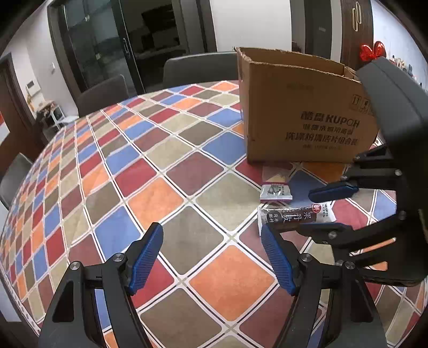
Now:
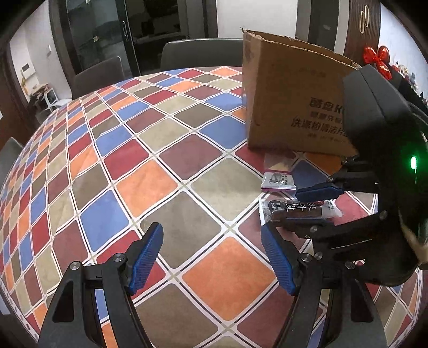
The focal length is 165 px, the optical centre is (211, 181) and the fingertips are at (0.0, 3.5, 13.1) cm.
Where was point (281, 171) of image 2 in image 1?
[278, 182]
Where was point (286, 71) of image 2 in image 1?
[276, 88]
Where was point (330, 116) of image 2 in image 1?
[322, 126]
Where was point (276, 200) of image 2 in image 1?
[274, 211]
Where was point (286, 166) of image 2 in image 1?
[283, 177]
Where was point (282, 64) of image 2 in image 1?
[270, 82]
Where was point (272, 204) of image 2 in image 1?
[270, 215]
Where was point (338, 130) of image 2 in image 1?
[332, 138]
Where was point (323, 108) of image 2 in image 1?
[314, 119]
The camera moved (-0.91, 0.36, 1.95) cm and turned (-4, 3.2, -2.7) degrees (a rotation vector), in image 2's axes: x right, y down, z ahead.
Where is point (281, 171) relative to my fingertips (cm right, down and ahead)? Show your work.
Same point in image 1: (278, 182)
Lens distortion: small
Without the rotation = (278, 182) rotated by (4, -3.2, 2.7) degrees = (268, 173)
Shift in x = 268 − 281 = -13 px
Pixels from centre = 268 − 211 = 57 px
Depth = (focal length × move right − pixels from centre × move ahead) ÷ shift = (165 × (-0.91) − 57 × 1.95) ÷ (-13) = (-150.15 − 111.15) ÷ (-13) = -261.3 ÷ (-13) = 20.1 cm
Right of the camera ≈ 9.1 cm
Down from the camera ≈ -1.4 cm
Offset = (right, down, depth) − fingertips = (9.1, -1.4, 20.1) − (0.0, 3.5, 13.1) = (9.1, -4.9, 7.0) cm
Would closing now pinch that exact spot? no
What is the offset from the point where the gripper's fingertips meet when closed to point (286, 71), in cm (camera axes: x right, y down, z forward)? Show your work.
Same point in image 1: (276, 88)
Lens distortion: too large to triangulate
Estimated depth ≈ 12.5 cm
Right of the camera ≈ 7.5 cm
Down from the camera ≈ -11.0 cm
Offset = (right, down, depth) − fingertips = (7.5, -11.0, 12.5) − (0.0, 3.5, 13.1) = (7.5, -14.5, -0.6) cm
Would closing now pinch that exact spot? no
